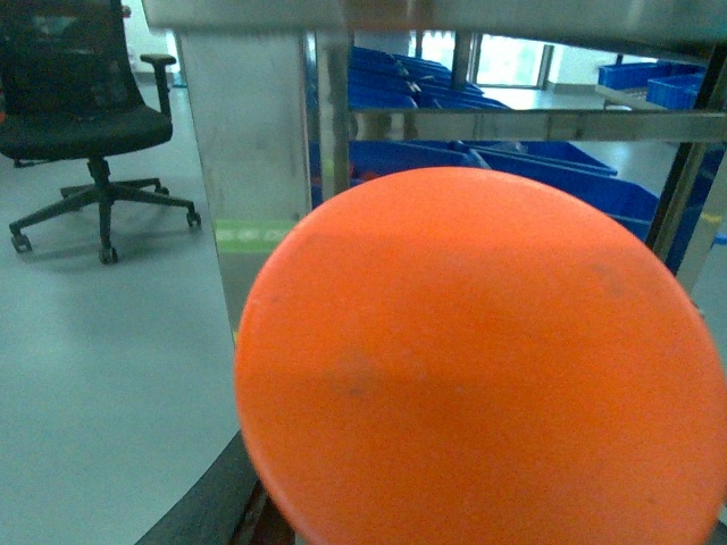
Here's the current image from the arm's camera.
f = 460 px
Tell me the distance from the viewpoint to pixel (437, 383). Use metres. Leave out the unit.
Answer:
0.064
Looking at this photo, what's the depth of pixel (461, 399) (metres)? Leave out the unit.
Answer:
0.064
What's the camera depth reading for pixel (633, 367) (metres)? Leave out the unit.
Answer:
0.064
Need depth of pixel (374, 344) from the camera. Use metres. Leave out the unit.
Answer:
0.066
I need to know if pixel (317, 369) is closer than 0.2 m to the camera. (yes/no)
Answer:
yes
